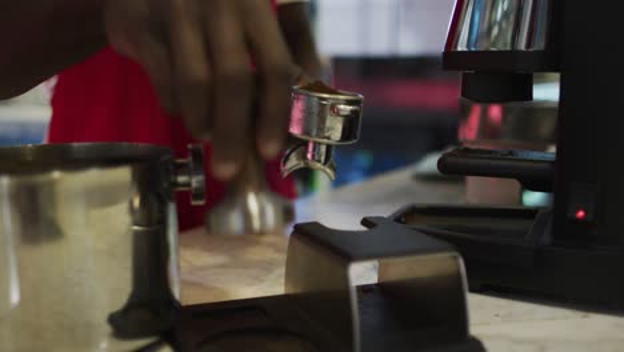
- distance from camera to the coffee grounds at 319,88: 0.931 m
